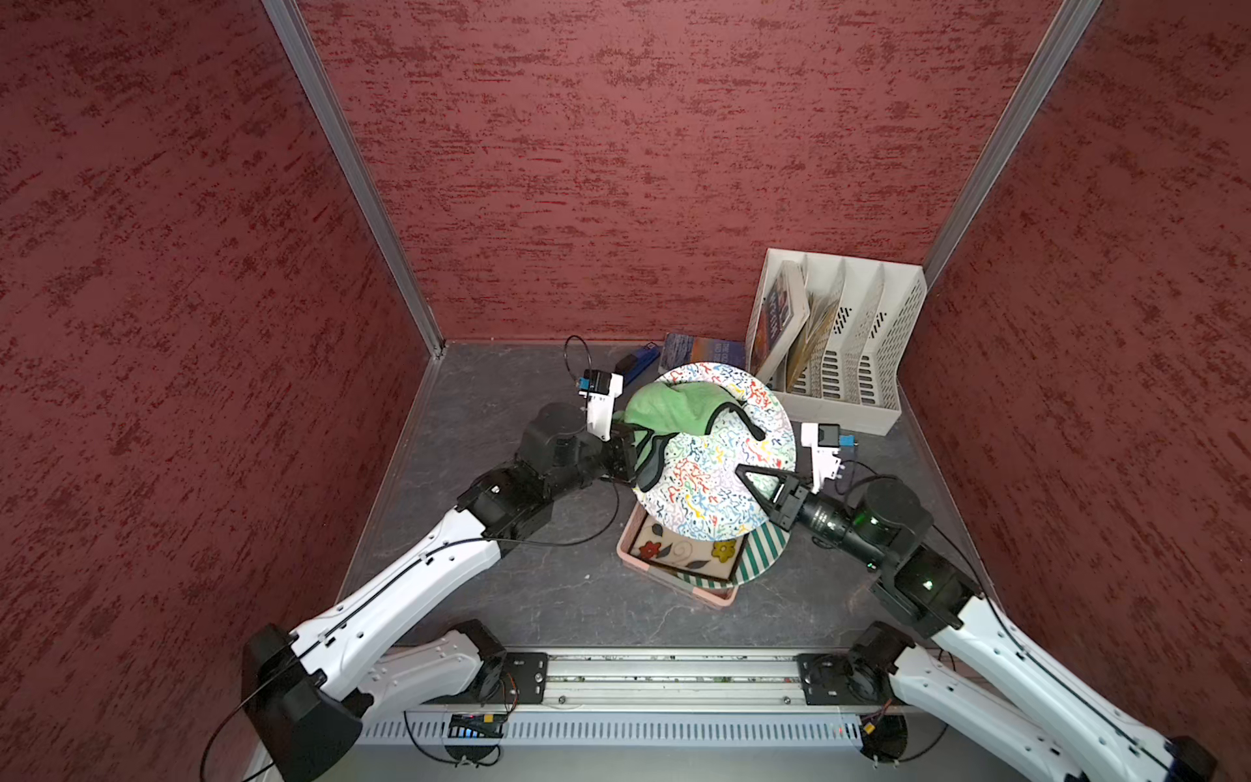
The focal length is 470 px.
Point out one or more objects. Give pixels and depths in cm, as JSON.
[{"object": "yellow illustrated children's book", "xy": [819, 322], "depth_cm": 95.9}]
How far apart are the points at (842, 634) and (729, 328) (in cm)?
72.5
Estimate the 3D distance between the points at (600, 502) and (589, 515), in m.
0.042
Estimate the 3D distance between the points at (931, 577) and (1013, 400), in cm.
52.1
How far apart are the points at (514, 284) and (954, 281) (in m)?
0.988
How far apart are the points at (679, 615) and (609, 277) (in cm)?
73.2
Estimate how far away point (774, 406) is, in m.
0.646
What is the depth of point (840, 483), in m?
0.612
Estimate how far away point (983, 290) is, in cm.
93.0
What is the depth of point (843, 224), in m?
1.000
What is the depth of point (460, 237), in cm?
102.7
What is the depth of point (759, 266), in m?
1.076
